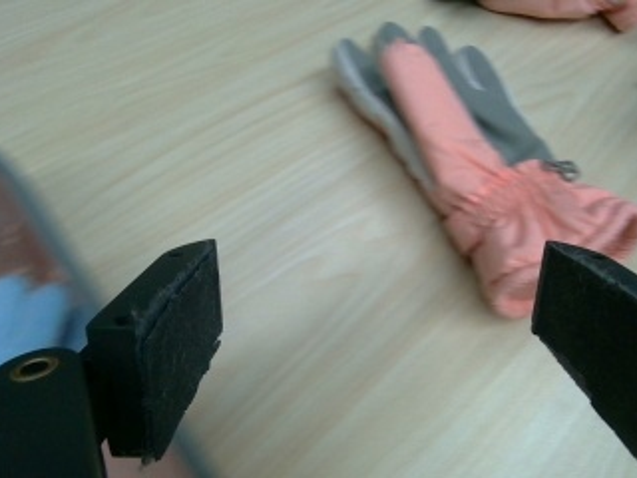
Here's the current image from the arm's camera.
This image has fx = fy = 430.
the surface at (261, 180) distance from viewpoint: 26.3 centimetres
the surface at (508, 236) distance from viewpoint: 20.5 centimetres
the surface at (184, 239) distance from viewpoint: 24.0 centimetres
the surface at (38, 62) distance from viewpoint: 29.0 centimetres
